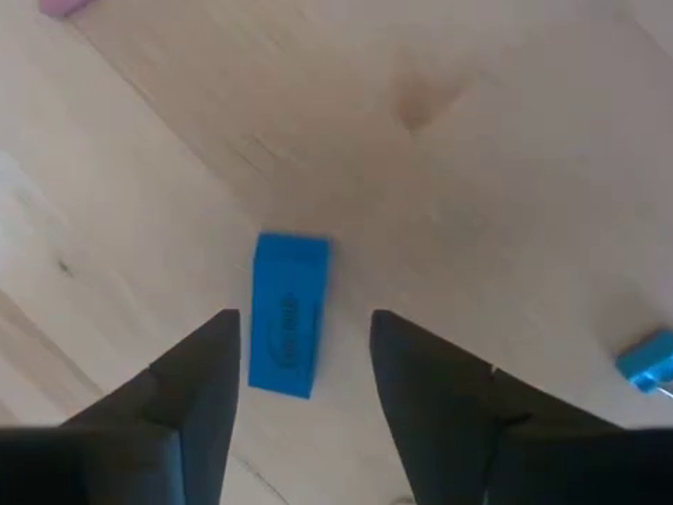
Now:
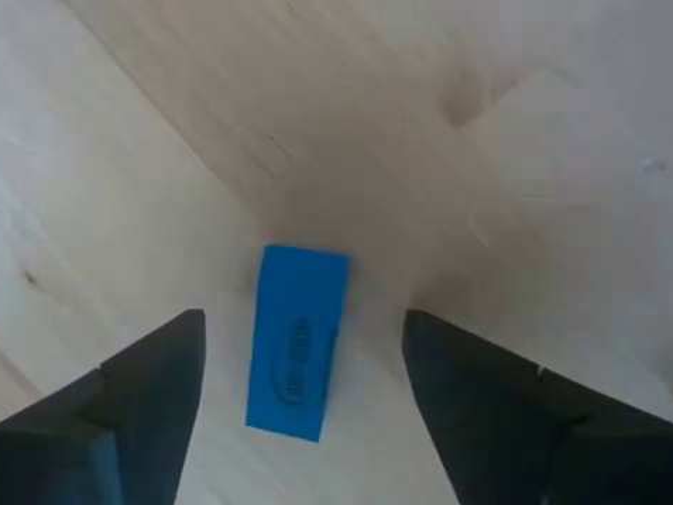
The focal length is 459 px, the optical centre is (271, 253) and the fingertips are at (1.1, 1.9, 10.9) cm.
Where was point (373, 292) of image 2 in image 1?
[350, 269]
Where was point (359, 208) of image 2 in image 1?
[336, 199]
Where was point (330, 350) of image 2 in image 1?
[316, 322]
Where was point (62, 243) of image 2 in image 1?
[89, 236]
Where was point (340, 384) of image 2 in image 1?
[326, 349]
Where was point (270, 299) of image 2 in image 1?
[265, 280]
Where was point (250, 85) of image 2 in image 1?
[241, 101]
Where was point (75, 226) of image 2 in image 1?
[99, 221]
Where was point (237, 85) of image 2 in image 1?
[231, 101]
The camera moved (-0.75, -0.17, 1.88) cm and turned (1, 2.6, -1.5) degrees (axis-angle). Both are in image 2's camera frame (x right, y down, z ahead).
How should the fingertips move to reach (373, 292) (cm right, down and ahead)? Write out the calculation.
Same point in image 1: (350, 269)
Lens distortion: small
Without the rotation = (350, 269) rotated by (-1, -2.6, 1.5) degrees = (328, 279)
Shift in x = 328 − 373 = -45 px
Pixels from centre = 328 − 271 = 57 px
Depth = (focal length × move right − pixels from centre × move ahead) / shift = (459 × (-0.75) − 57 × 1.88) / (-45) = (-344.25 − 107.16) / (-45) = -451.41 / (-45) = 10.0 cm
Right of the camera = (x − centre x) × depth / focal length = (373 − 271) × 10.0 / 459 = 2.2 cm
Down from the camera = (y − centre y) × depth / focal length = (292 − 253) × 10.0 / 459 = 0.8 cm
Offset = (right, down, depth) − fingertips = (2.2, 0.8, 10.0) − (1.1, 1.9, 10.9) = (1.1, -1.1, -0.9) cm
Between the fingers? maybe
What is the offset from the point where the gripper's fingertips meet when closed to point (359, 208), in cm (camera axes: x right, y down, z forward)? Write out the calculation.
Same point in image 1: (336, 199)
Lens distortion: small
Without the rotation = (336, 199) rotated by (-1, -2.6, 1.5) degrees = (316, 209)
Shift in x = 316 − 359 = -43 px
Pixels from centre = 316 − 271 = 45 px
Depth = (focal length × move right − pixels from centre × move ahead) / shift = (459 × (-0.75) − 45 × 1.88) / (-43) = (-344.25 − 84.6) / (-43) = -428.85 / (-43) = 10.0 cm
Right of the camera = (x − centre x) × depth / focal length = (359 − 271) × 10.0 / 459 = 1.9 cm
Down from the camera = (y − centre y) × depth / focal length = (208 − 253) × 10.0 / 459 = -1.0 cm
Offset = (right, down, depth) − fingertips = (1.9, -1.0, 10.0) − (1.1, 1.9, 10.9) = (0.8, -2.9, -0.9) cm
Between the fingers? no
